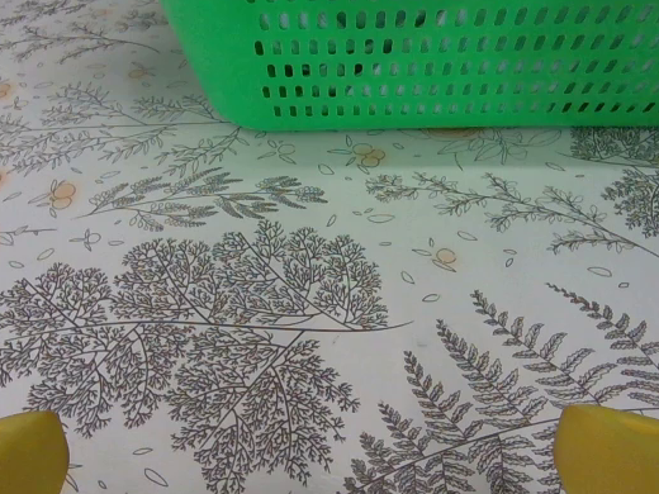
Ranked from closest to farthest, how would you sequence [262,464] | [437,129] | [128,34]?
[262,464], [437,129], [128,34]

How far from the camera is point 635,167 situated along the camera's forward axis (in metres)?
0.23

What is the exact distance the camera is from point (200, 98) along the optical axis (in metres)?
0.27

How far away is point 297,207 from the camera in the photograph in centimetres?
21.8

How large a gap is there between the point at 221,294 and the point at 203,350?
2.4cm

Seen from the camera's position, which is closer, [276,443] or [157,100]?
[276,443]

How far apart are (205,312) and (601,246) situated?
6.30 inches

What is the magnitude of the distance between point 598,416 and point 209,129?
0.22m

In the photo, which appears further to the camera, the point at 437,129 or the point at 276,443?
the point at 437,129

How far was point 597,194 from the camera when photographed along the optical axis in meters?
0.22

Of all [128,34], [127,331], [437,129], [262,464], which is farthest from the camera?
[128,34]

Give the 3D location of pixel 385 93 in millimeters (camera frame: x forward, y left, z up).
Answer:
(217, -24, 67)

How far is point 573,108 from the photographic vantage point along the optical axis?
228 mm

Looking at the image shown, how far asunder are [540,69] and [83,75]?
9.75 inches

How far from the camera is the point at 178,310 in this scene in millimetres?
185

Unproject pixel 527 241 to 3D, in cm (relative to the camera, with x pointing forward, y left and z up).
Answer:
(20.6, -8.1, 0.2)

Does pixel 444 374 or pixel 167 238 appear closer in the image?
pixel 444 374

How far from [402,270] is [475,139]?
0.09 meters

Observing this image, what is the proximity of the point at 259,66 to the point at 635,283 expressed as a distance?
17.1 centimetres

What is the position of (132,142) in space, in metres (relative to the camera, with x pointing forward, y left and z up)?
(0.246, 0.100, 0.053)

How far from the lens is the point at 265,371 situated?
0.559ft

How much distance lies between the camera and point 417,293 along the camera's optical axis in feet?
0.62

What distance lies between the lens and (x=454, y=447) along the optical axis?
0.15m
